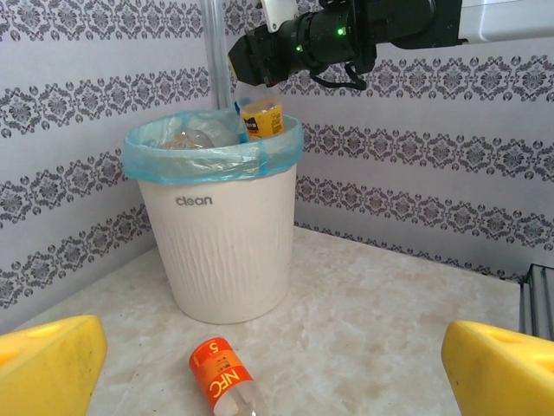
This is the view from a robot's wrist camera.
I'm teleoperating. How do I nudge the gripper in its own frame to get to the orange-label bottle at x=218, y=370? I need it in millimetres. Answer in a sentence.
Answer: The arm brings its fingertips to the orange-label bottle at x=218, y=370 by translating the gripper 65 millimetres to the left, 277 millimetres down and 211 millimetres forward.
how far till the fingertips are even with the bin at x=220, y=204
I need it in millimetres. Answer in a sentence.
Answer: The forward distance from the fingertips along the approach axis to the bin at x=220, y=204 is 333 millimetres.
What's the horizontal offset of the bin at x=220, y=204 from the tool tip in this view? I need it in millimetres. Answer in a sentence.
Answer: To be in line with the bin at x=220, y=204, the fingertips should slide 69 millimetres to the left.
